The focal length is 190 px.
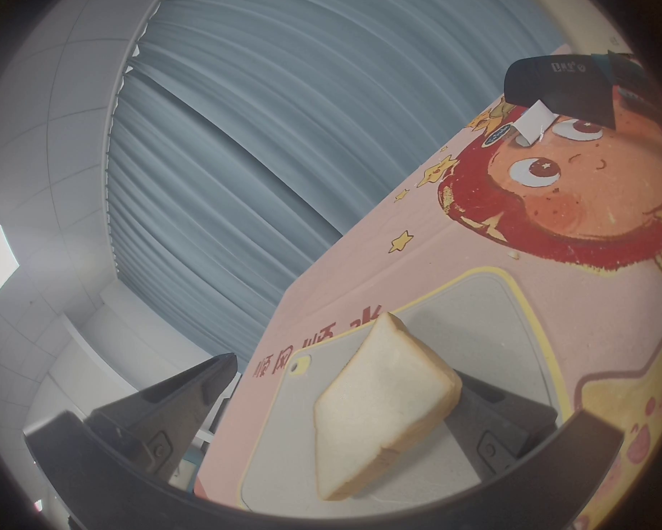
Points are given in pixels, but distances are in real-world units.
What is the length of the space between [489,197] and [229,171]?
1125 millimetres

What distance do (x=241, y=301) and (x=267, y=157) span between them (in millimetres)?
1208

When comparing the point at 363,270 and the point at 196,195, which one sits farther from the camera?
the point at 196,195

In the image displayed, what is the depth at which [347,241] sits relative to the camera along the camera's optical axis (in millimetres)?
424

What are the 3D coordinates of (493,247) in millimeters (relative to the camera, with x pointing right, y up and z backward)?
(116, 13, -108)

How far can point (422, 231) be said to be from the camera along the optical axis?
20.1cm

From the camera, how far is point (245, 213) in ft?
3.39

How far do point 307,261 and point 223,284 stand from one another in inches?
33.38

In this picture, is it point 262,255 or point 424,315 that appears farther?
point 262,255

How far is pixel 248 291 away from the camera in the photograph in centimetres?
143.4

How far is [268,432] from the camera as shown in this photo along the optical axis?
15.4 centimetres

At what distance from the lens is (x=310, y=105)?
2.265 ft

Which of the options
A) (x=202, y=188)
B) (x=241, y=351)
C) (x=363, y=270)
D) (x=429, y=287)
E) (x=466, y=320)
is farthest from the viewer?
(x=241, y=351)

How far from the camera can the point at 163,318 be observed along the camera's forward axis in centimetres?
221.8

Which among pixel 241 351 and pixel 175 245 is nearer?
pixel 175 245

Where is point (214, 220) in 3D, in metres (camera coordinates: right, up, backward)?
(-0.775, 0.299, -1.104)

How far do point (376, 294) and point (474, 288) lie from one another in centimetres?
10.3

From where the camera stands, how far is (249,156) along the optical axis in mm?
827

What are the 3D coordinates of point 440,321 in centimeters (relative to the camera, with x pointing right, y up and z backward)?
(7.1, -3.6, -10.8)

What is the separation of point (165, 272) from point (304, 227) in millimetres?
1680

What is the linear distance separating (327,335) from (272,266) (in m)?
1.10

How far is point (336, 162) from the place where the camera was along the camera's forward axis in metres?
0.81

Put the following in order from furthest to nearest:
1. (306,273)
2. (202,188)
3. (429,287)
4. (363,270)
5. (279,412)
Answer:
(202,188)
(306,273)
(363,270)
(279,412)
(429,287)
